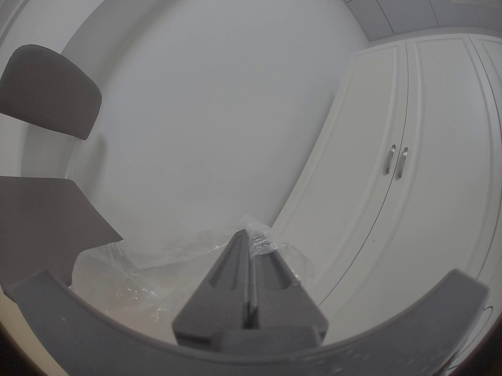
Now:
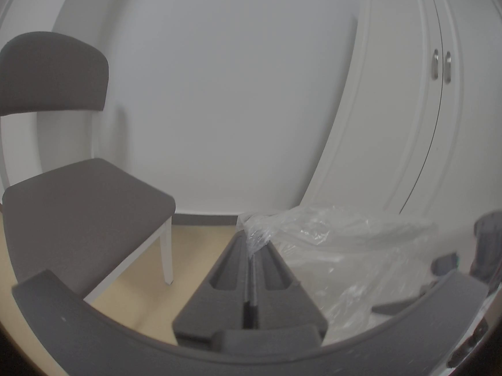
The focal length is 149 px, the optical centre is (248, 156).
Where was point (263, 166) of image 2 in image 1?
[220, 223]
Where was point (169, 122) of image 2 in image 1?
[141, 165]
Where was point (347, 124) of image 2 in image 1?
[300, 201]
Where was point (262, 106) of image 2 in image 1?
[229, 169]
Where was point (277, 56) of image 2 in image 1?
[251, 127]
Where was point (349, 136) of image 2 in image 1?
[300, 212]
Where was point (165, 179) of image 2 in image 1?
[125, 214]
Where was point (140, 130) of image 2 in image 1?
[114, 164]
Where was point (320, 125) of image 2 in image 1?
[282, 192]
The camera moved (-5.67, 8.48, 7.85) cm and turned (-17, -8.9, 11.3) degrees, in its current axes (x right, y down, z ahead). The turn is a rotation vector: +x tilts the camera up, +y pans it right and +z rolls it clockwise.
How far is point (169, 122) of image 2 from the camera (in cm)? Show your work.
Match in image 1: (141, 165)
Lens distortion: too large to triangulate
Depth by eye ≈ 57.5 cm
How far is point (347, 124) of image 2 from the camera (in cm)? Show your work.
Match in image 1: (300, 201)
Lens distortion: too large to triangulate
Depth by eye ≈ 53.6 cm
